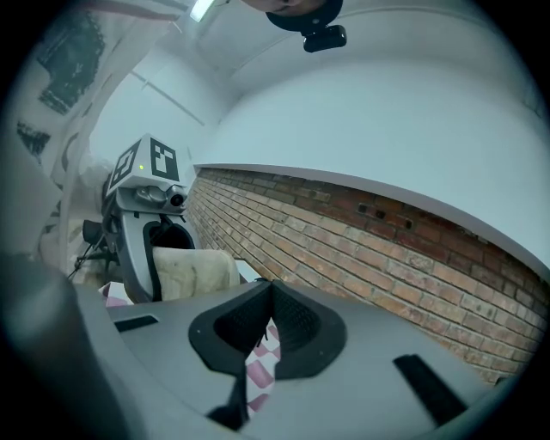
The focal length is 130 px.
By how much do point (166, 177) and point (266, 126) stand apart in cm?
97.8

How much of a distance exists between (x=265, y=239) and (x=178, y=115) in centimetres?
232.4

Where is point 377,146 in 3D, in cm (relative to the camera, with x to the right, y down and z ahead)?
(38.2, -27.2, 37.6)

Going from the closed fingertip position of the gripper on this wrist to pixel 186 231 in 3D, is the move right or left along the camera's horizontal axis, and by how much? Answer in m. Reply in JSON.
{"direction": "left", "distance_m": 0.127}

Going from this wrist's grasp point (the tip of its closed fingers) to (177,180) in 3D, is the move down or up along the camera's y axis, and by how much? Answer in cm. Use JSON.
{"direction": "up", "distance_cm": 10.8}

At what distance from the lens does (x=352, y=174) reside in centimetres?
41.3

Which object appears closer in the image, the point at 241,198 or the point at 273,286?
the point at 273,286

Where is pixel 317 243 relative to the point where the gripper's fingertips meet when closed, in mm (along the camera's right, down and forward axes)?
(189, 53, 437)

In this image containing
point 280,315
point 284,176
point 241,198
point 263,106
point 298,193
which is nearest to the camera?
point 280,315

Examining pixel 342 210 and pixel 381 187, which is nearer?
pixel 381 187

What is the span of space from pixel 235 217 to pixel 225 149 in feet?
2.501

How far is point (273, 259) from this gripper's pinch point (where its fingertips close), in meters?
0.551

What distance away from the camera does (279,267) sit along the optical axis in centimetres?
60.3

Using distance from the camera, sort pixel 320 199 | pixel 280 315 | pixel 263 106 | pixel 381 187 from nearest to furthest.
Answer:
pixel 280 315, pixel 381 187, pixel 320 199, pixel 263 106

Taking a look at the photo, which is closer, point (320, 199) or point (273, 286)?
point (273, 286)

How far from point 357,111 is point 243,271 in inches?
35.14

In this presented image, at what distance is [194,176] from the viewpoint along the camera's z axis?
1.947 meters

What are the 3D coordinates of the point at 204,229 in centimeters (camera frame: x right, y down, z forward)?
(-67.8, 10.3, 114.6)

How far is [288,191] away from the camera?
2.400ft

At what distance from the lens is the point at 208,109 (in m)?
1.656

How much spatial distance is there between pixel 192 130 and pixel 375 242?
259.9cm

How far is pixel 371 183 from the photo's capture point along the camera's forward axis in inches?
15.28

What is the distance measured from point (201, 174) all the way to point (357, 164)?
207.9 cm

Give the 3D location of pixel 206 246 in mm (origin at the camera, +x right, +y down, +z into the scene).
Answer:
(-590, 233, 1031)

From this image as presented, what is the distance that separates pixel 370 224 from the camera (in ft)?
1.459

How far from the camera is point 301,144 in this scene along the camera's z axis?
60.3 centimetres

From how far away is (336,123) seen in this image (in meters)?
0.515
